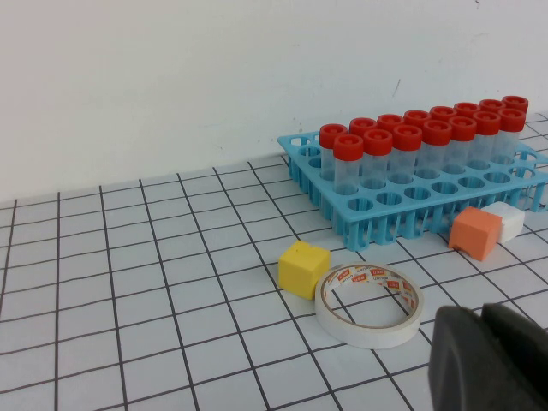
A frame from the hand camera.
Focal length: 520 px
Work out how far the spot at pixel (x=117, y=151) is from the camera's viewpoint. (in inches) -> The camera is 24.9 in from the spot at pixel (x=117, y=151).
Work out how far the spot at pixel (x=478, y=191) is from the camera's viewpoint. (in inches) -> The camera is 21.3 in from the spot at pixel (x=478, y=191).
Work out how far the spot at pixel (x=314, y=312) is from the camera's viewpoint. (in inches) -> The camera is 18.1 in from the spot at pixel (x=314, y=312).
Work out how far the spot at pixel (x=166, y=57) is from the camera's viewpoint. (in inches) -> The camera is 23.5 in from the spot at pixel (x=166, y=57).
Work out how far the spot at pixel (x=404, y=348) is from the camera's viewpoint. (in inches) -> The camera is 16.7 in from the spot at pixel (x=404, y=348).
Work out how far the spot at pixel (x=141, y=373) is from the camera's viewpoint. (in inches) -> The camera is 15.8 in from the spot at pixel (x=141, y=373).
